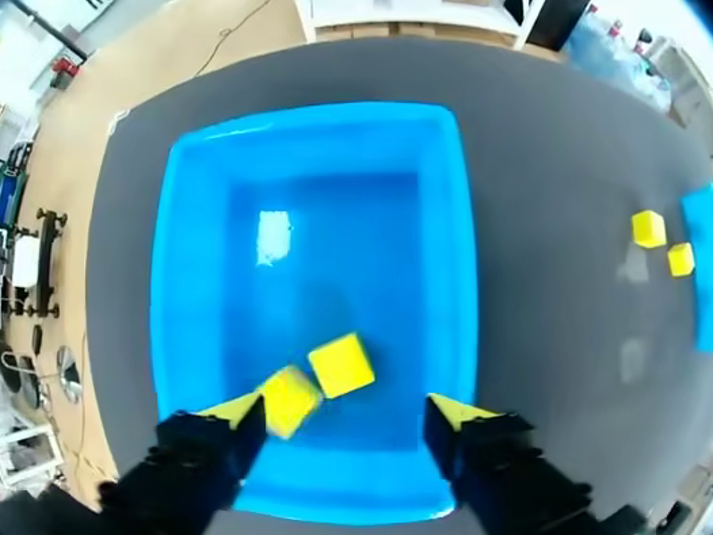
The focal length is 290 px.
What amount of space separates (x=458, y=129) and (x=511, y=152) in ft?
0.16

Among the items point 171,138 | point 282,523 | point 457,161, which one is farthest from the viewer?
point 171,138

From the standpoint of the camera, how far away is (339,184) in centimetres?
20.2

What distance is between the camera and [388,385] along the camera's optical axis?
0.600 ft

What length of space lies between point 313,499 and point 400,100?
0.971 ft

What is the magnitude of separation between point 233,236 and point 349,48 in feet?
0.71

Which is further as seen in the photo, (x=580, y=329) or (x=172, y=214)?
(x=580, y=329)

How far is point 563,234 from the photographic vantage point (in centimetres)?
19.3

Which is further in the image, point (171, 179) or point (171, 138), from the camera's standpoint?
point (171, 138)

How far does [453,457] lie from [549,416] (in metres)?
0.18

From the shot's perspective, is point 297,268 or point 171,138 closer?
point 297,268

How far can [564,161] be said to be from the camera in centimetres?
20.2

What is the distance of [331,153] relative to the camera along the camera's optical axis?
0.17 metres

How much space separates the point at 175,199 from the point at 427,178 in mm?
157

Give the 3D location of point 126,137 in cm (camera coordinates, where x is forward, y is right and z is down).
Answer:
(22.9, -26.6, -16.3)

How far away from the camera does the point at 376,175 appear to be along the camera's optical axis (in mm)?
201

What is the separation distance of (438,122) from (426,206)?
0.06 metres

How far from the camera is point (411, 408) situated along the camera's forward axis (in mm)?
180

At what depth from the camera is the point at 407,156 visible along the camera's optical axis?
175 millimetres

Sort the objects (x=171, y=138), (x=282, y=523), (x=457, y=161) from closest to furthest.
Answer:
(x=457, y=161), (x=282, y=523), (x=171, y=138)

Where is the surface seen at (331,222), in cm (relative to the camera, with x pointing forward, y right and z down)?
(19.9, -1.7, -3.2)

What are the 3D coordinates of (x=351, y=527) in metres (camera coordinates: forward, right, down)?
(0.164, -0.001, 0.215)

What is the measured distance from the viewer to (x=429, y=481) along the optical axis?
13.7cm
